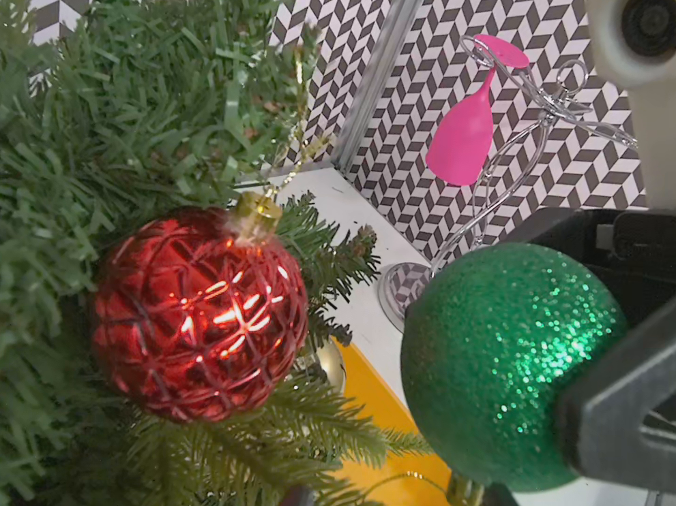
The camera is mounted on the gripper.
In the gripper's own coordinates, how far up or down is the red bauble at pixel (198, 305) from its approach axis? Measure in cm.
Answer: Up 2.7 cm.
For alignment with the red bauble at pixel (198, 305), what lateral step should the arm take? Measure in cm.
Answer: Left 3.8 cm.
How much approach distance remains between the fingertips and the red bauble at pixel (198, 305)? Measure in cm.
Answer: About 2.4 cm.
